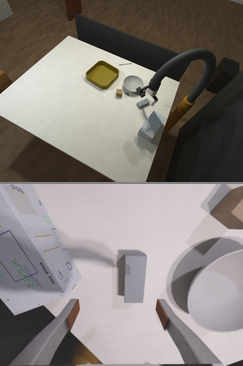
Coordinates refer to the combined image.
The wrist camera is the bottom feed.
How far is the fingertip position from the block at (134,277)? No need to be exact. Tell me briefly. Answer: 9 cm, roughly.
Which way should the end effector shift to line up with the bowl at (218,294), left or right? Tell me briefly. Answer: The answer is right.
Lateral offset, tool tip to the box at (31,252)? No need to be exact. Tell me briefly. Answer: Should be 11 cm to the left.
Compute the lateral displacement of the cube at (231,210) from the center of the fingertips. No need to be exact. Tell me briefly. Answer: I'd say 16 cm to the right.
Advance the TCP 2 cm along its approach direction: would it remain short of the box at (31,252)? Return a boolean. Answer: true
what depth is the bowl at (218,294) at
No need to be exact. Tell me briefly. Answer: Looks like 27 cm.
